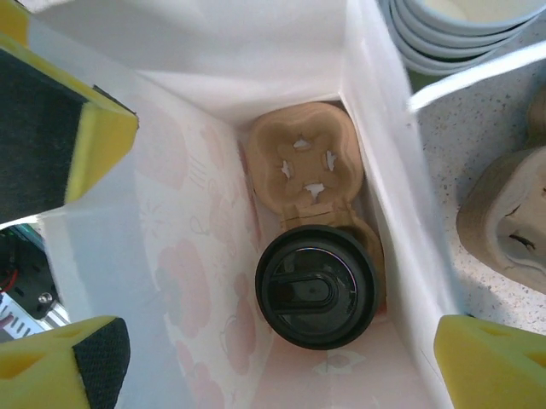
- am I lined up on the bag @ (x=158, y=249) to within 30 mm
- no
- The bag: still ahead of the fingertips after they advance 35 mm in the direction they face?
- yes
